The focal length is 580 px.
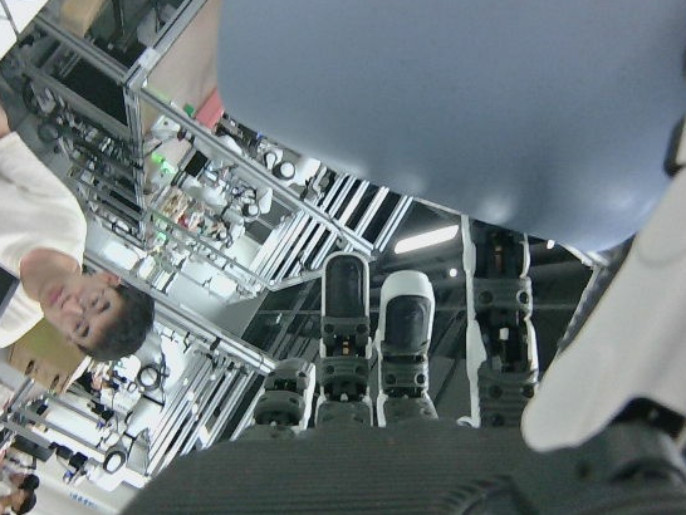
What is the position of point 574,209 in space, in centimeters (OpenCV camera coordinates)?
(5.3, -1.1, 13.3)

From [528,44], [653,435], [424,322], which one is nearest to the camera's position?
[653,435]

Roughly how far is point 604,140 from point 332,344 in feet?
0.39

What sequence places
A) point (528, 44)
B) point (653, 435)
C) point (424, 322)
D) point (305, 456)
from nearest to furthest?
1. point (653, 435)
2. point (305, 456)
3. point (528, 44)
4. point (424, 322)

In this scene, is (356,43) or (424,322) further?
(424,322)

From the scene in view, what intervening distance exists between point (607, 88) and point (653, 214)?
4.7 centimetres

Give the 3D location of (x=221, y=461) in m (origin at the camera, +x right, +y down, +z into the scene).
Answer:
(-0.018, 0.030, 0.086)

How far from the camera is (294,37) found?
125 mm

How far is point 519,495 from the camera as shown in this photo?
0.07m

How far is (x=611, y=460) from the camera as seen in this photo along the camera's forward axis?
2.55 inches

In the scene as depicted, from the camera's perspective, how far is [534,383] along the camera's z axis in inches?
6.62

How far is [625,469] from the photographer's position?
0.06 m

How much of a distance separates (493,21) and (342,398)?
13.4 centimetres

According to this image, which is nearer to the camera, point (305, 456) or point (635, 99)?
point (305, 456)

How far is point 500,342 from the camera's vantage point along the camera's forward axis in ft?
0.56

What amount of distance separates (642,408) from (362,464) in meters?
0.04

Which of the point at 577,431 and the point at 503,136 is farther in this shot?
the point at 503,136

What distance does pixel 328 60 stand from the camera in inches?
4.91

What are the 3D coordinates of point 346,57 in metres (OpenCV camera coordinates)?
(0.001, -0.042, 0.123)

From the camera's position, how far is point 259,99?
134mm

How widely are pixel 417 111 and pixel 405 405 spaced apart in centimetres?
12.4

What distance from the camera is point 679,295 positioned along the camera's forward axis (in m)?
0.07
